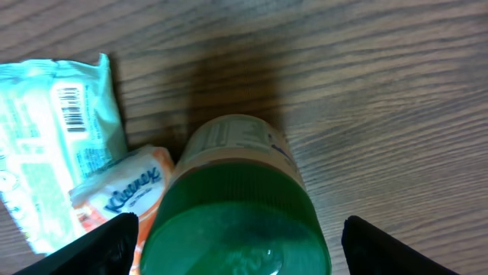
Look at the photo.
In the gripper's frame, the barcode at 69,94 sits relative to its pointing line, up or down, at 1.5 inches up.
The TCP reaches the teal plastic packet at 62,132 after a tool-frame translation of 3.8 inches left, 0.7 inches up and 1.9 inches forward.
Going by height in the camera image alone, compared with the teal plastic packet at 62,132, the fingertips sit lower.
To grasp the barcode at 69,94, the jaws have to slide left.
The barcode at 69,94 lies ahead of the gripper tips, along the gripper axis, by 2.0 inches.
